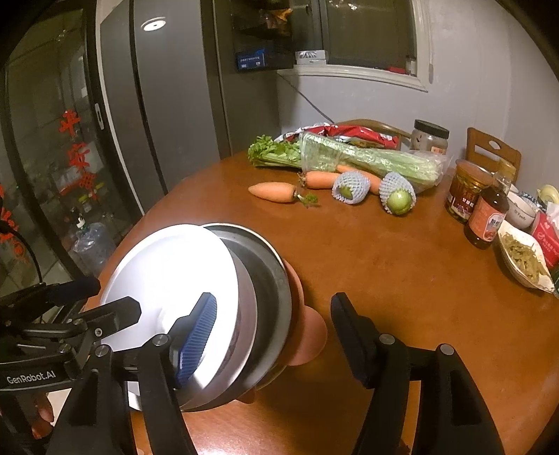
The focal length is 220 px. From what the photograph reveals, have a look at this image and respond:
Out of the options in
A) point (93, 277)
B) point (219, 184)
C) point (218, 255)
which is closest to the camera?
point (218, 255)

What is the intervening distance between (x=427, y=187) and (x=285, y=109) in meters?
1.176

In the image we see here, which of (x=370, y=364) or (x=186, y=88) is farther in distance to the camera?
(x=186, y=88)

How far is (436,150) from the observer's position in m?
0.377

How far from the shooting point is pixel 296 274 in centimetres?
17.7

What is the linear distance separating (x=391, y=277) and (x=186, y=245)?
8.86 inches

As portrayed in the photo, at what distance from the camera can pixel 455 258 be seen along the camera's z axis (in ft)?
0.800

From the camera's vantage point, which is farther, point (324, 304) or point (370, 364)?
point (324, 304)

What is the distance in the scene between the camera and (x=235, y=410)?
130 millimetres

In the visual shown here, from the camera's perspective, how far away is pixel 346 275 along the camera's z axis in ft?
0.791

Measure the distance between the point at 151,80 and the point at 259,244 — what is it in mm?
1075

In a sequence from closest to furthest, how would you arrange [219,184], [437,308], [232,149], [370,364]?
1. [370,364]
2. [437,308]
3. [219,184]
4. [232,149]

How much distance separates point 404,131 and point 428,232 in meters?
1.079

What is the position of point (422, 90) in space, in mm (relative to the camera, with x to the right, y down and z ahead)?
(825, -809, 866)

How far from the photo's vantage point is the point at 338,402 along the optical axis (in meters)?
0.132

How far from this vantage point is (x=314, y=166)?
0.411m

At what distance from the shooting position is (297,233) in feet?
0.995

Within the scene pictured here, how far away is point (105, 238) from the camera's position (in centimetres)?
106.5

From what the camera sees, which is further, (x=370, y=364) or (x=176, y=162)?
(x=176, y=162)

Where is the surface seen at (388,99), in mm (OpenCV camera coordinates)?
(642, -764, 997)

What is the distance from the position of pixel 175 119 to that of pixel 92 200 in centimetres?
101.3

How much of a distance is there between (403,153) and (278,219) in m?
0.280

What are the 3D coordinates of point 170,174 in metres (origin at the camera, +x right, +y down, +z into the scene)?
(-0.596, -0.300, 1.068)
